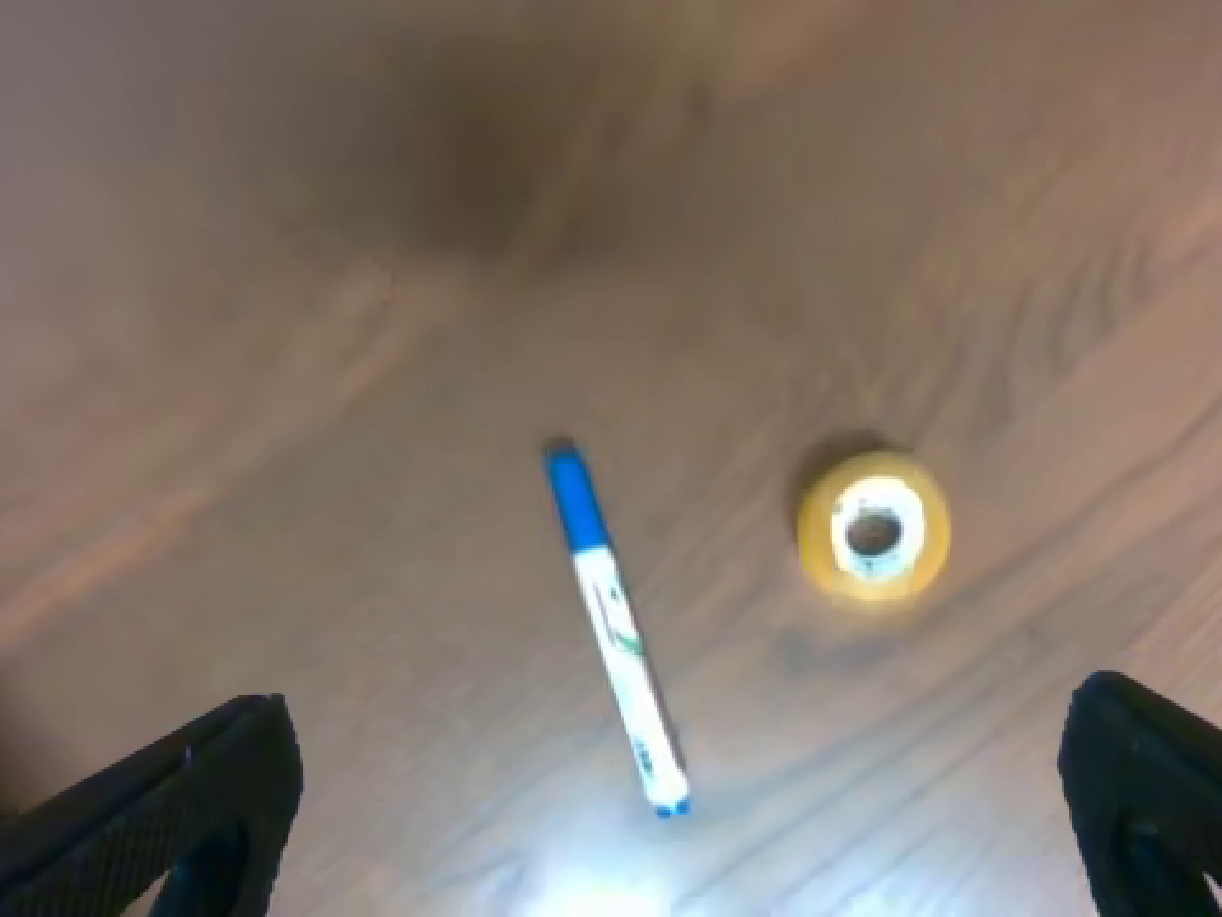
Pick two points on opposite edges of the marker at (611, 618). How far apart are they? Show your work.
Actual size: about 14.6 cm
Edge pixels: (556, 446), (675, 814)
Size in pixels = sqrt((675 - 556)^2 + (814 - 446)^2) = 387 px
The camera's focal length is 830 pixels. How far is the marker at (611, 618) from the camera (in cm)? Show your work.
Distance = focal length * actual size / size in pixels = 830 * 14.6 / 387 = 31.3 cm
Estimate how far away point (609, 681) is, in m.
0.317
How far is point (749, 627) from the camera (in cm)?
32.1
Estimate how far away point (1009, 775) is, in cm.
31.8
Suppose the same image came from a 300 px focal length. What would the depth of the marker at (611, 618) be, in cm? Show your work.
Distance = focal length * actual size / size in pixels = 300 * 14.6 / 387 = 11.3 cm
